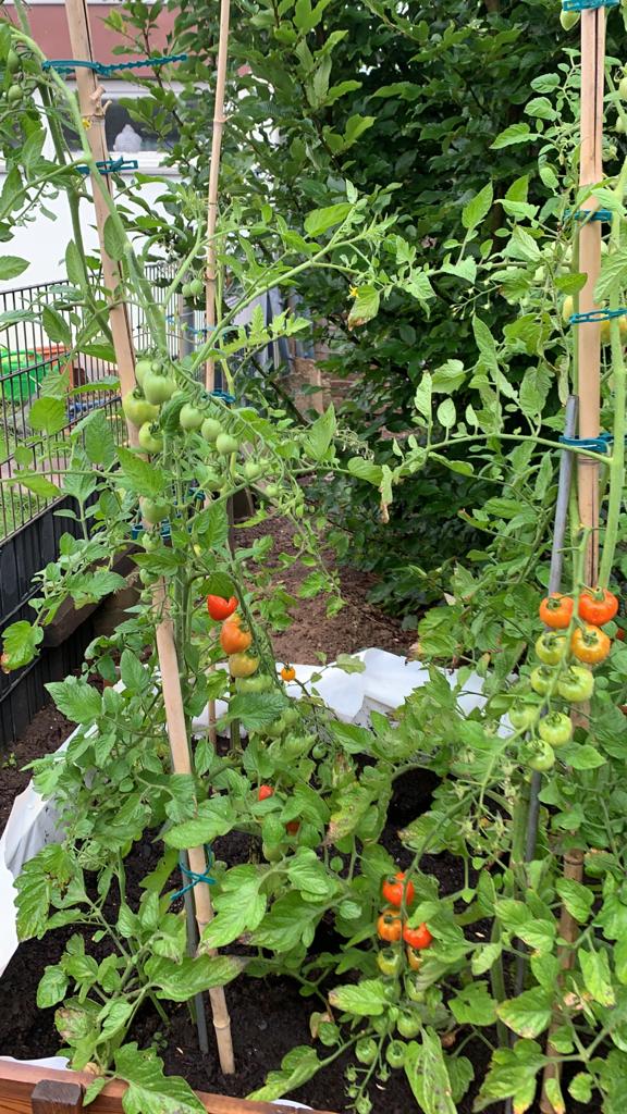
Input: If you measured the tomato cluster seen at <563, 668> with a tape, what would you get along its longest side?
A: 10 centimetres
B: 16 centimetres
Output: B
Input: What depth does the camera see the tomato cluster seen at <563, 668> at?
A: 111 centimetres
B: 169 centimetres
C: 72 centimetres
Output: A
